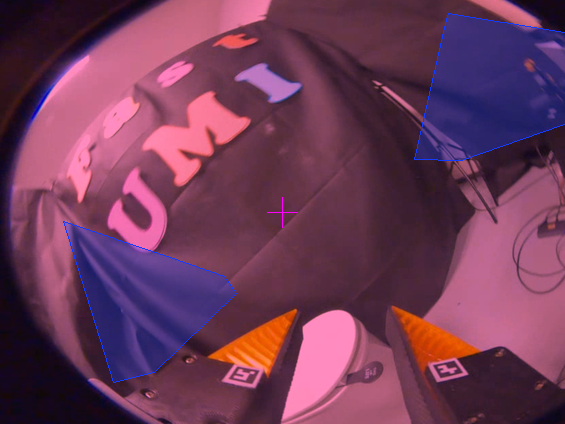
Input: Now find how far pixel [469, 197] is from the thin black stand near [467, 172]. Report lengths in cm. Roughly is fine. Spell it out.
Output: nineteen centimetres
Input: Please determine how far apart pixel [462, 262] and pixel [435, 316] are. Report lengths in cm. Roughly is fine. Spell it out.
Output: thirty-four centimetres
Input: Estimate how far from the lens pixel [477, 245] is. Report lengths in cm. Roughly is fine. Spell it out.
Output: seventy-five centimetres
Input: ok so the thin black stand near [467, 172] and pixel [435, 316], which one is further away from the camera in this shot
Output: the thin black stand near [467, 172]
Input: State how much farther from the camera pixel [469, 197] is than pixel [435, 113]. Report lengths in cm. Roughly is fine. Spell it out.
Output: nineteen centimetres
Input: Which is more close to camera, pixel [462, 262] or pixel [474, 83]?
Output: pixel [474, 83]
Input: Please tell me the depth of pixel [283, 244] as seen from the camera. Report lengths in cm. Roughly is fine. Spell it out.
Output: eighty-one centimetres
